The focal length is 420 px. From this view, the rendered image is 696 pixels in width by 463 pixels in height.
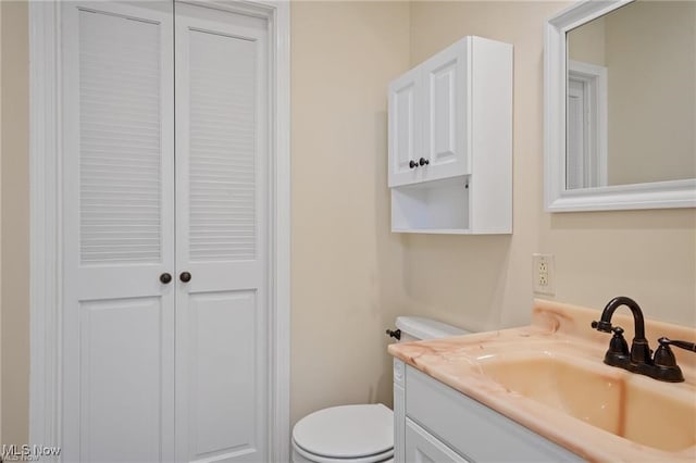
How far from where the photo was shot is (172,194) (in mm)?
1681

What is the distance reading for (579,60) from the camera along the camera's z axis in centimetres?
120

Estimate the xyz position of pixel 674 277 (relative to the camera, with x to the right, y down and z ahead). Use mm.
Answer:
(761, 108, 971)

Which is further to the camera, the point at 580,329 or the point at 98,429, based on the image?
the point at 98,429

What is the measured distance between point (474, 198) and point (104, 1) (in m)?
1.55

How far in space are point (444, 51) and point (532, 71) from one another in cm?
30

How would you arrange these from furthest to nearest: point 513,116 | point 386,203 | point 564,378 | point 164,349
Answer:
point 386,203 > point 164,349 > point 513,116 > point 564,378

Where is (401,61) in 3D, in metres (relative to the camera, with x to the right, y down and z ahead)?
(0.26, -0.84, 2.05)

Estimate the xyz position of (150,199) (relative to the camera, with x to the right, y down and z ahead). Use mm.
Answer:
(-784, -127, 1655)

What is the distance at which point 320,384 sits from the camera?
188cm

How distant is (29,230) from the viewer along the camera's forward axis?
1433mm

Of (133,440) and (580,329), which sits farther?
(133,440)

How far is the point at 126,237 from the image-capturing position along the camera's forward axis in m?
1.62

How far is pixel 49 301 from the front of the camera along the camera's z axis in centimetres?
146

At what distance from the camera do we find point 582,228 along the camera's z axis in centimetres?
118

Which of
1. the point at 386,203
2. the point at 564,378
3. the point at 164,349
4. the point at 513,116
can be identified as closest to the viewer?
the point at 564,378

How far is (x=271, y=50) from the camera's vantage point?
1.80 metres

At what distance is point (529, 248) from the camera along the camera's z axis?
1.36 m

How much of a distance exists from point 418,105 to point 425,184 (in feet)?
0.98

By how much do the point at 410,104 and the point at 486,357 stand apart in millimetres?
1015

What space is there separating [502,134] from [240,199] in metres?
1.08

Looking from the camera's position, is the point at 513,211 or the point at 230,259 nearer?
the point at 513,211

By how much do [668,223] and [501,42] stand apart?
0.79m
